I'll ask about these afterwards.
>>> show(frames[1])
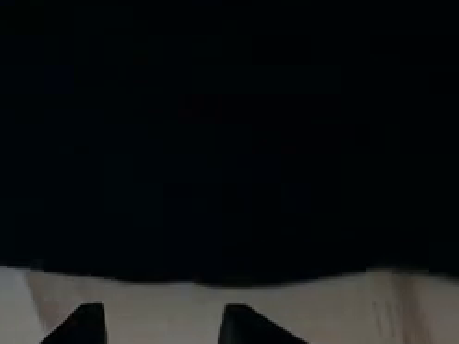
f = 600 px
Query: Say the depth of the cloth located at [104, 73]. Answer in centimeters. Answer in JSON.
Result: {"answer_cm": 15.0}
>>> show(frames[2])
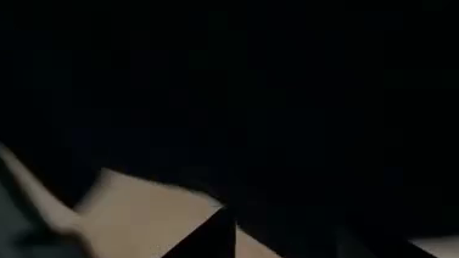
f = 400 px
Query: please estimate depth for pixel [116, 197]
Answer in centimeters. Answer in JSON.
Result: {"answer_cm": 21.0}
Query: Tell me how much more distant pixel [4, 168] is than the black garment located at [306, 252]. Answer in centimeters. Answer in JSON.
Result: {"answer_cm": 5.3}
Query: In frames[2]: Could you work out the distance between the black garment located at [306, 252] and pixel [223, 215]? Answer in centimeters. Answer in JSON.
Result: {"answer_cm": 9.8}
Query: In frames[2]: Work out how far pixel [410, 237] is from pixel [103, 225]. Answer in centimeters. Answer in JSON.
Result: {"answer_cm": 16.2}
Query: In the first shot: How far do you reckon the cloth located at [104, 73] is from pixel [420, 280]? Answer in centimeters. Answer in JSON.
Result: {"answer_cm": 9.2}
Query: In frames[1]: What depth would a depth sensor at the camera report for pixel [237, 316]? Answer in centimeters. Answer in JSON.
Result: {"answer_cm": 9.8}
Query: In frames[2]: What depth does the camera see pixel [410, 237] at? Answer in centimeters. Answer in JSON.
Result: {"answer_cm": 15.7}
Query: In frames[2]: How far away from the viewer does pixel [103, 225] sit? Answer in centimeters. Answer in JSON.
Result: {"answer_cm": 22.4}
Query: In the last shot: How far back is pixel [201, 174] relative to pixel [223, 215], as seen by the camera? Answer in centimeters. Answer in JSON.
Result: {"answer_cm": 8.5}
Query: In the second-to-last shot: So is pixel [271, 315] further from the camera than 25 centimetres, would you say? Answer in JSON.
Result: {"answer": false}
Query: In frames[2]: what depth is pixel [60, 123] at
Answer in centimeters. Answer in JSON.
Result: {"answer_cm": 20.0}
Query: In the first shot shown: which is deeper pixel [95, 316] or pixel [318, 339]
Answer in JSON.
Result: {"answer": "pixel [318, 339]"}
